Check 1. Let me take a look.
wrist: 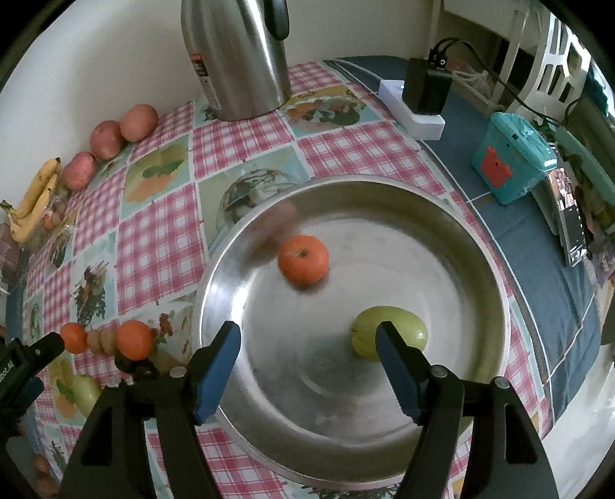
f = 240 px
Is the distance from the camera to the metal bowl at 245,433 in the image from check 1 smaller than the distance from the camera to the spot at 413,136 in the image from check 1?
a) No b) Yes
b

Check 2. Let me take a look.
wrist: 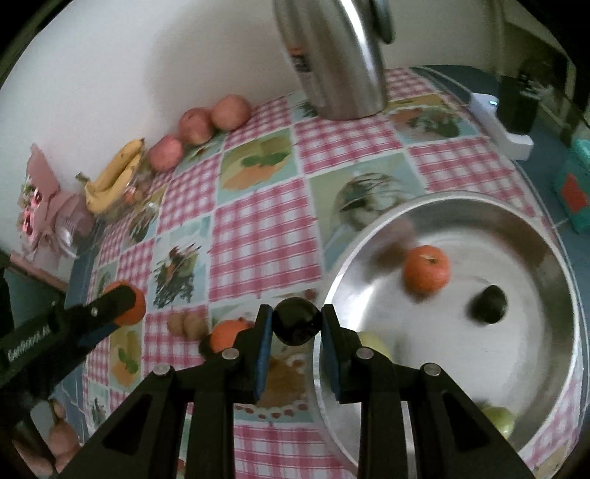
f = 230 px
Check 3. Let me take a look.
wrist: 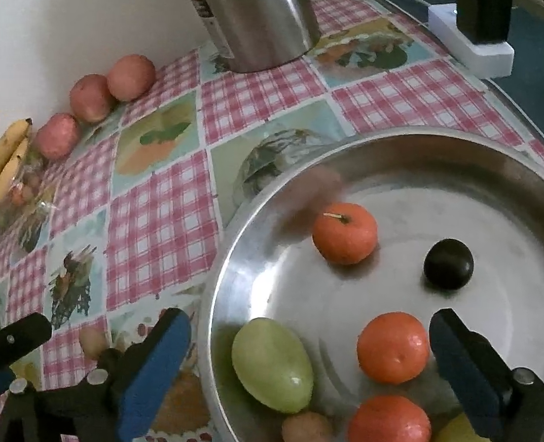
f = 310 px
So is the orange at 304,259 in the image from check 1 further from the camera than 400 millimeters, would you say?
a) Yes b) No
b

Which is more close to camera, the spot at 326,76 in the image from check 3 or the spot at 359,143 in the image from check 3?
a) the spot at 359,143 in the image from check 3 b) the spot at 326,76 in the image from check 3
a

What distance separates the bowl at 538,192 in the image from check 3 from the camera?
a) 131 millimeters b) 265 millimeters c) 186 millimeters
a

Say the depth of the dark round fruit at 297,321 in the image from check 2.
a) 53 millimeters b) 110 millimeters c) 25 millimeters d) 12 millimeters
b

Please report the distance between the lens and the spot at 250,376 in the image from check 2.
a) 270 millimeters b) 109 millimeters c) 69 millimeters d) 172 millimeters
c

